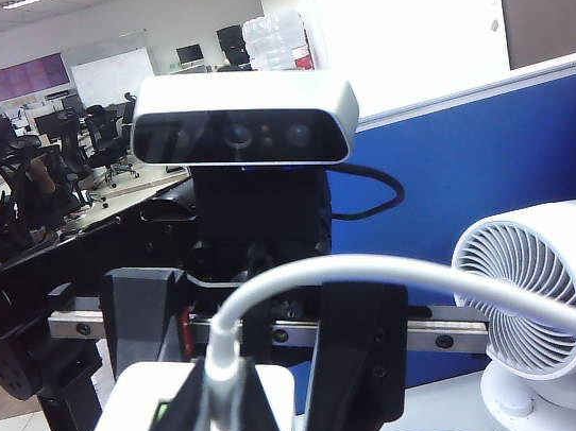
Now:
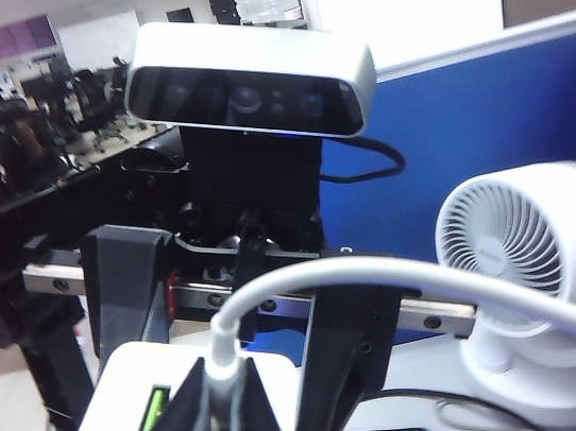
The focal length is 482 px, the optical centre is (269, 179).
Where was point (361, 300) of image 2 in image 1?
moved
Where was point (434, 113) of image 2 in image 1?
[442, 153]
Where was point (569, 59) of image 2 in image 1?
[573, 100]
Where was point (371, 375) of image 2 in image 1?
moved
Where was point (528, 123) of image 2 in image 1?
[536, 162]
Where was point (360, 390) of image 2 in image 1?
moved
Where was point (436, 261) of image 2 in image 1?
[450, 300]
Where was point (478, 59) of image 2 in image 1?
[484, 102]
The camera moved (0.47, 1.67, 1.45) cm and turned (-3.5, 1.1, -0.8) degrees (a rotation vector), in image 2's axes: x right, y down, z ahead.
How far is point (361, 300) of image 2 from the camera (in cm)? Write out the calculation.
In image 1: it moved, so can't triangulate
Estimated depth ≈ 15.5 cm
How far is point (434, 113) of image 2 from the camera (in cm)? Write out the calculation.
In image 1: (442, 153)
Lens distortion: small
Without the rotation = (442, 153) rotated by (3.5, -1.1, 0.8) degrees = (433, 126)
Parallax in y = 126 - 113 = 13 px
Pixels from centre = 126 - 179 = -53 px
Depth = (focal length × move down - pixels from centre × move ahead) / parallax = (482 × 1.67 - (-53) × 1.45) / 13 = (804.94 - (-76.85)) / 13 = 881.79 / 13 = 67.8 cm
